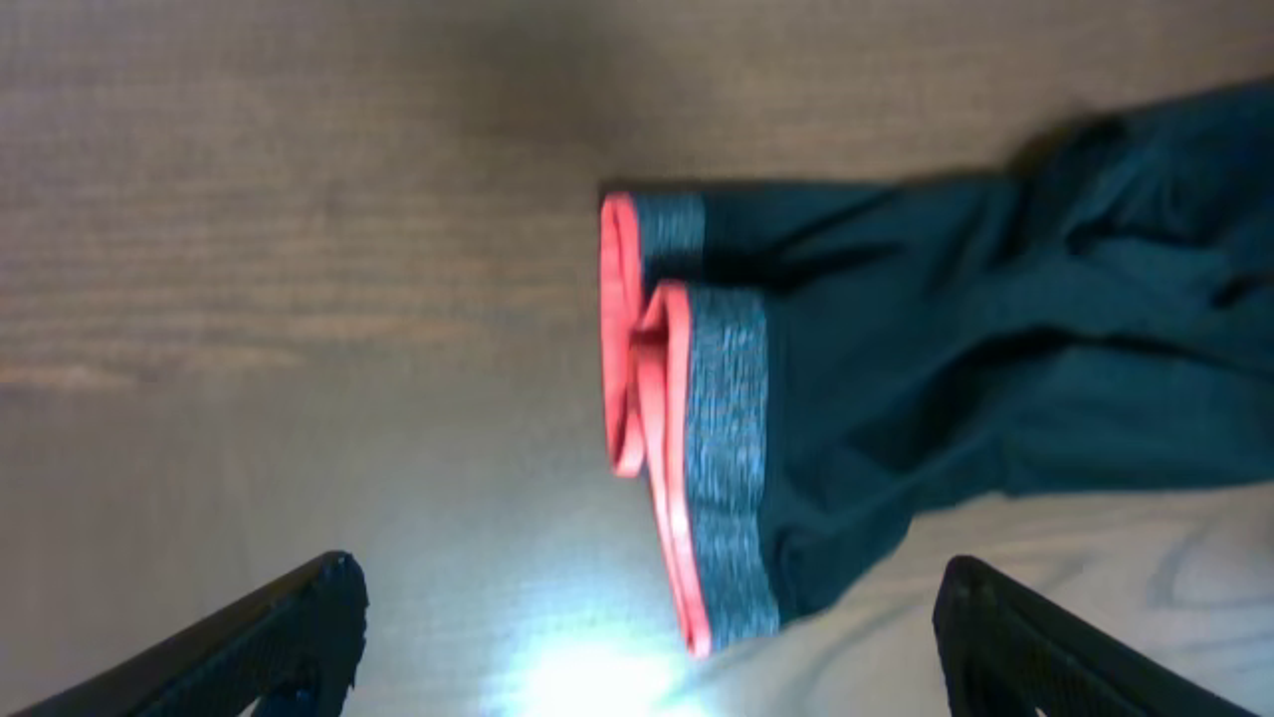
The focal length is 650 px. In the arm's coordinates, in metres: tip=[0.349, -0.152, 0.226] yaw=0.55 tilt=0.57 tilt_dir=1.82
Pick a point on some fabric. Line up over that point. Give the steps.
Fabric: at (952, 339)
Going straight down, the gripper lands at: (551, 467)
Gap right in the image: about 0.205 m
Gap up in the image: about 0.067 m
Image right, in the arm's axes = (cos(yaw), sin(yaw)) = (cos(0.55), sin(0.55)) = (0.853, 0.523)
Image up, in the arm's axes = (-sin(yaw), cos(yaw)) = (-0.523, 0.853)
Move = gap right * image right + gap up * image up = 0.205 * (0.853, 0.523) + 0.067 * (-0.523, 0.853) = (0.140, 0.164) m
New position = tip + move = (0.349, -0.152) + (0.140, 0.164) = (0.489, 0.012) m
Length of the move = sqrt(0.140^2 + 0.164^2) = 0.216 m
Lined up to begin with (within 0.02 m)? 0.216 >= 0.02, so no
